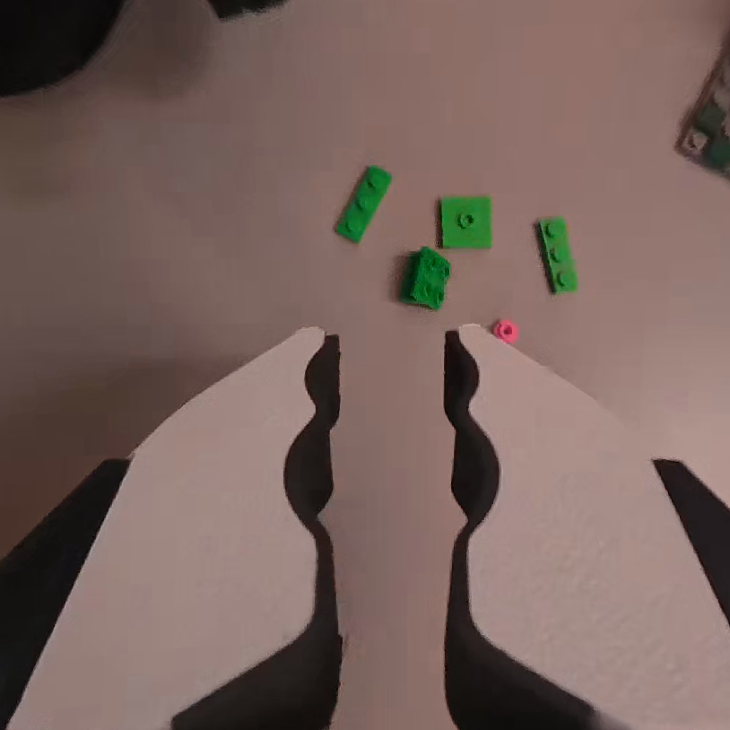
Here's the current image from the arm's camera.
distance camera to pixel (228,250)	232 mm
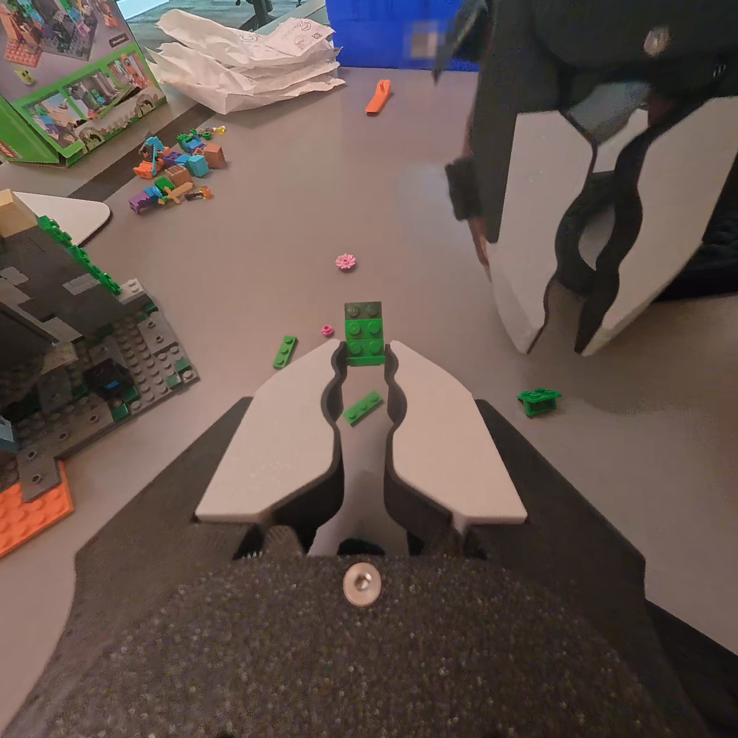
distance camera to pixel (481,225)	139 mm
